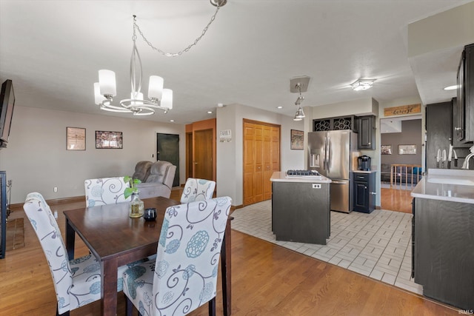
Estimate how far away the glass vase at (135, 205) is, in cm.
172.7
